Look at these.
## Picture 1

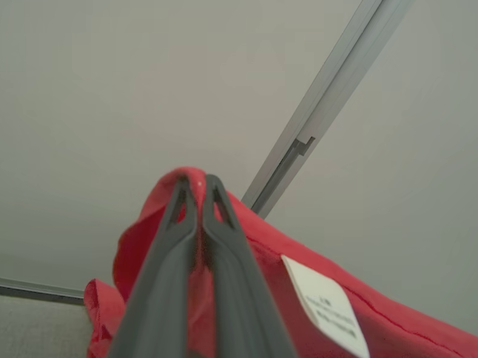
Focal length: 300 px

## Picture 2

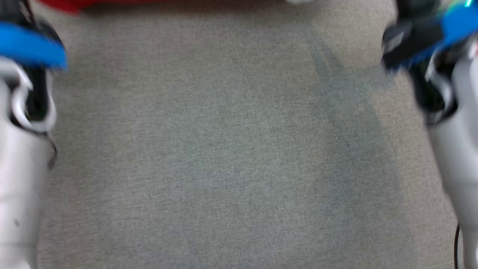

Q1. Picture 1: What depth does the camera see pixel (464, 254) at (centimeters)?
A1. about 74.1 cm

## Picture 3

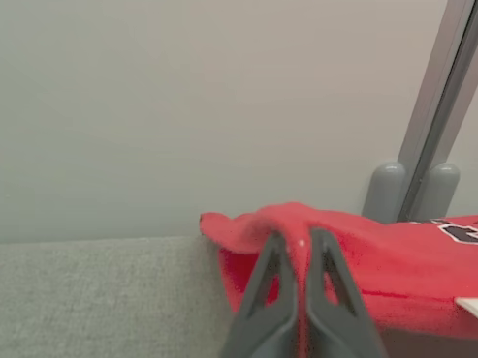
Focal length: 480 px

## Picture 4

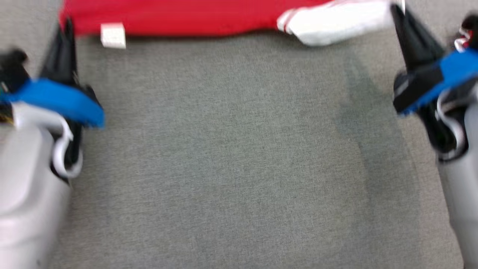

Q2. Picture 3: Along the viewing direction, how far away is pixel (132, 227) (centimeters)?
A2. about 55.6 cm

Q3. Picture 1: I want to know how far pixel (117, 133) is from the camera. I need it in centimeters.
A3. about 40.9 cm

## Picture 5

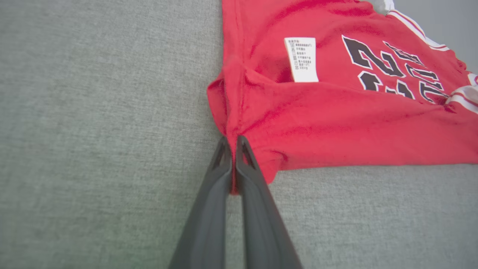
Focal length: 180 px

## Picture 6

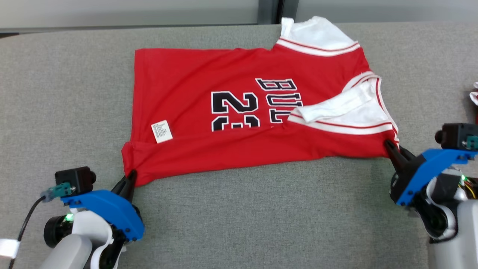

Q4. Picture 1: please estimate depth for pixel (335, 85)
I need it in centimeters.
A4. about 45.8 cm

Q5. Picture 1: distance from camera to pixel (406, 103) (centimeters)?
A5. about 50.2 cm

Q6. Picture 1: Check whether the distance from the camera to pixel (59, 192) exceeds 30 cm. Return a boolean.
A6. true

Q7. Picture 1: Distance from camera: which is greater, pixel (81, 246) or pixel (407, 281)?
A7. pixel (407, 281)

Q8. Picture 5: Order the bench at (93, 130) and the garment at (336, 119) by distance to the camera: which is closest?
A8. the bench

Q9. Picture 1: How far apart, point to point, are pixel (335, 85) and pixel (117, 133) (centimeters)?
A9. about 33.0 cm

